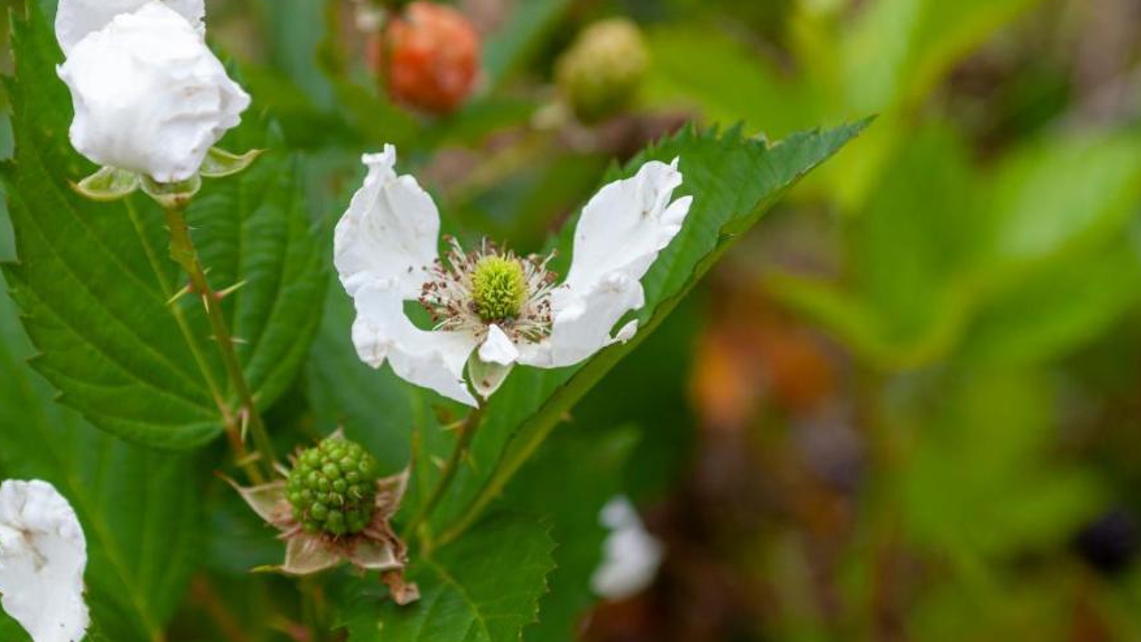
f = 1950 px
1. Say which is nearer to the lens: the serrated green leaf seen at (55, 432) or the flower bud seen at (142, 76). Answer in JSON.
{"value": "flower bud"}
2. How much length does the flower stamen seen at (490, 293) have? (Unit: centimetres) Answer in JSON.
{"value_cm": 1.4}
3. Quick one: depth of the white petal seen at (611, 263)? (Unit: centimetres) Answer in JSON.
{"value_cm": 20.0}
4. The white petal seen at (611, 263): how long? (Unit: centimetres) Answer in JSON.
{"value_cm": 2.4}
